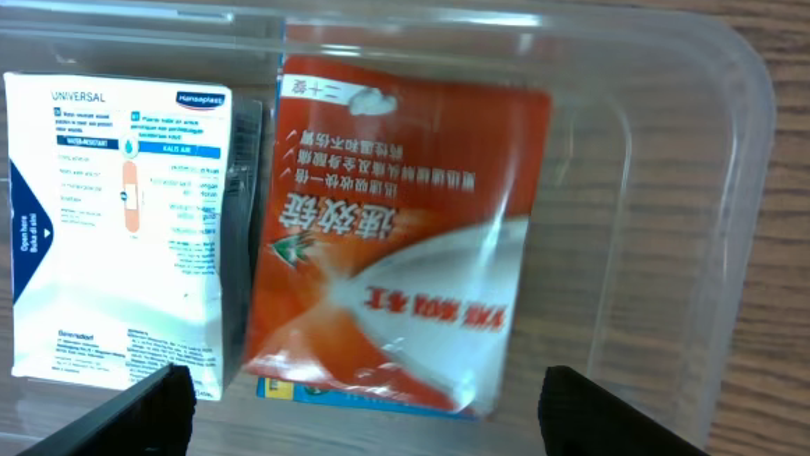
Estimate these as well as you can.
<question>Does the hand's line of travel pass the red packet at 409,152 at a distance of 3 centimeters or less? Answer in JSON.</question>
<answer>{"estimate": false}</answer>
<question>what correction lines the end effector up with the container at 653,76? horizontal and vertical
(Unit: centimetres) Answer in JSON. Positive means right and up.</question>
<answer>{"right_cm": 10.9, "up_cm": 5.2}</answer>
<question>tcp to the red packet at 409,152 along the approach axis, how far
(Unit: centimetres) Answer in JSON.</question>
<answer>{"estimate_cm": 4.3}</answer>
